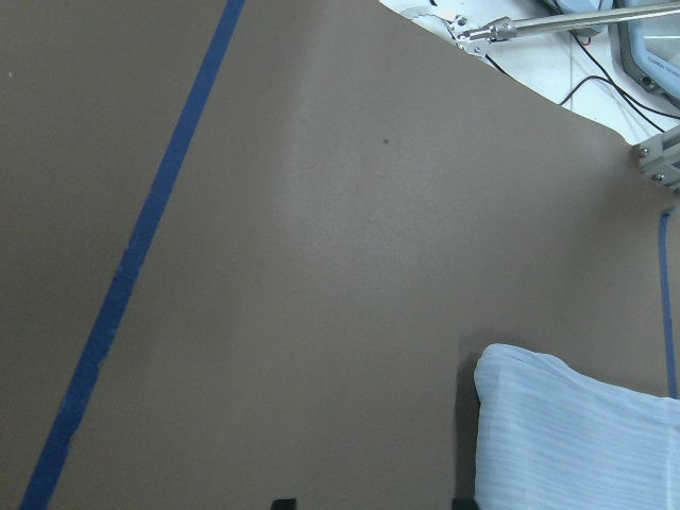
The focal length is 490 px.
Range to the spot at pixel (663, 389)? 15 inches
Distance of the spot at pixel (454, 449) relative to the spot at pixel (103, 281)? 8 inches
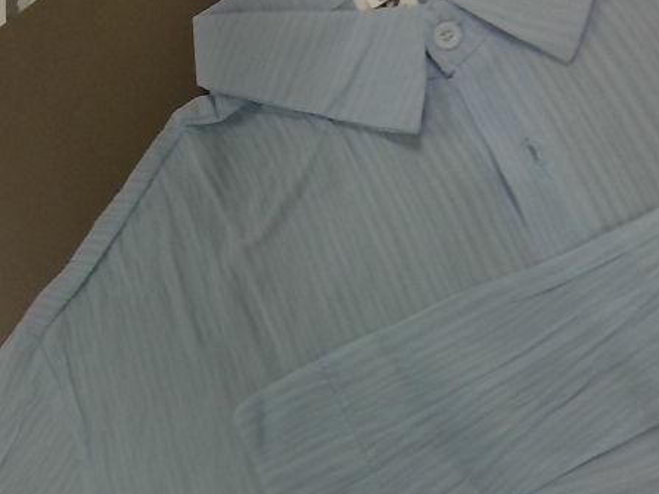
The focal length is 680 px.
Range to the spot at pixel (162, 223)? 14 inches
Distance of the spot at pixel (111, 70) relative to the spot at pixel (504, 258)? 9 inches
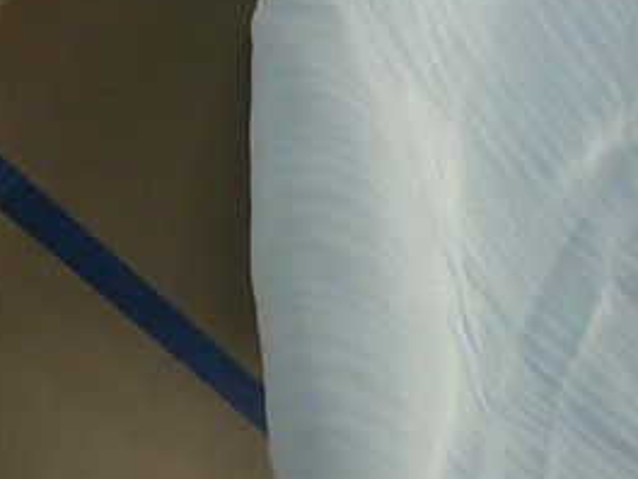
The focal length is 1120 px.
Range to the spot at pixel (564, 366)? 13 inches
Distance of the spot at pixel (47, 390) relative to the spot at pixel (549, 262)? 6 inches
